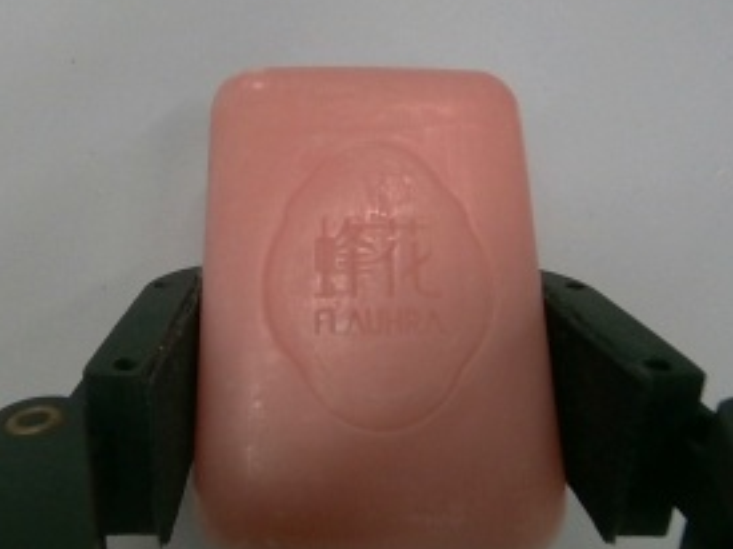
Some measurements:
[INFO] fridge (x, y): Not in the image.
